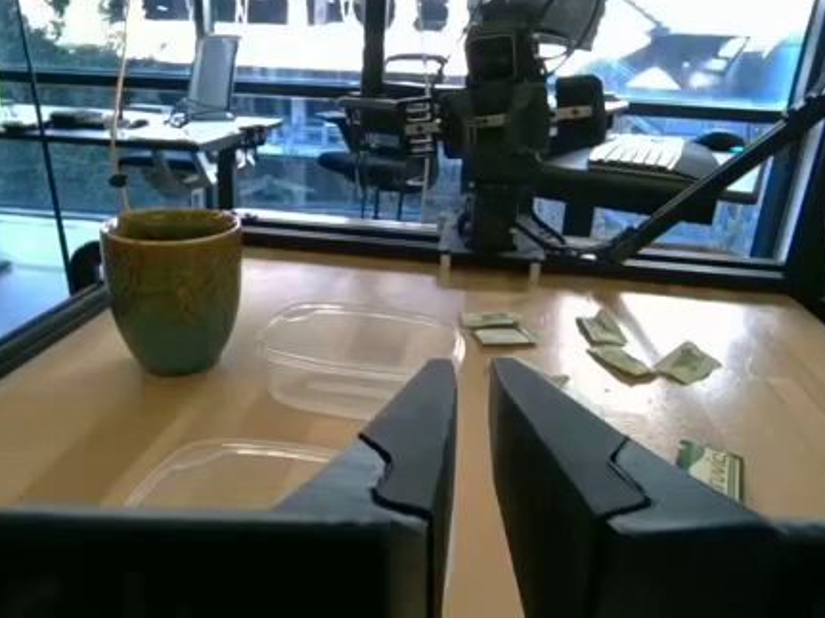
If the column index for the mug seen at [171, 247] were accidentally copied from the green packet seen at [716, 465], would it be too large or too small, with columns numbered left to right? too large
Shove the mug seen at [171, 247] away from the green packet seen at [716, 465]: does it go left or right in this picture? left
